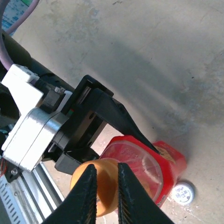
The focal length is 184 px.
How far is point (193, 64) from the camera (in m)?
0.300
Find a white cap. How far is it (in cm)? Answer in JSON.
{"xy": [184, 193], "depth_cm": 26.2}
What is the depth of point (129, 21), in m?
0.372
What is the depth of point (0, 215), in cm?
43.4
